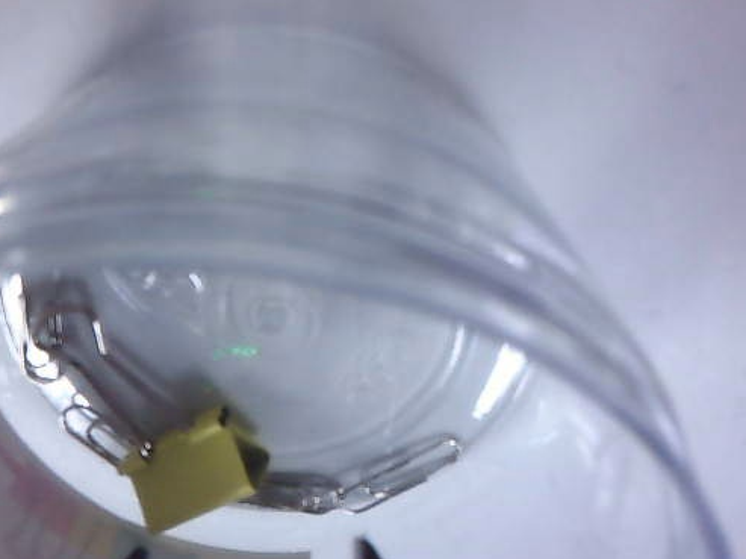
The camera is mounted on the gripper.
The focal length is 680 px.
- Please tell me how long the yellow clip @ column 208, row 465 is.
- Best guess, 2.5 centimeters.
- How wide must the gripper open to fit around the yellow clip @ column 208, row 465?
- That'd be about 1.7 centimeters.
